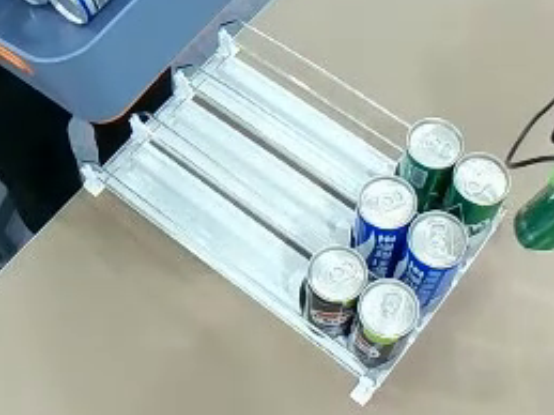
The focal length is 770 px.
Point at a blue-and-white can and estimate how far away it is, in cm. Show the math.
Position in the image: (386, 214)
Endpoints: (356, 217), (405, 233)
Size in the image = √((405 - 356)² + (233 - 217)²) = 52 px
Actual size ≈ 4.4 cm
Distance from the camera = focal length · actual size / size in the image = 770 · 4.4 / 52 = 65.2 cm
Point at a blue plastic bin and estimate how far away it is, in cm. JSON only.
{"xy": [95, 69], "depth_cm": 57.8}
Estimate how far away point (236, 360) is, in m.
0.746
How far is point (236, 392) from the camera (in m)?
0.733
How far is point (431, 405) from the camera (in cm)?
70.4
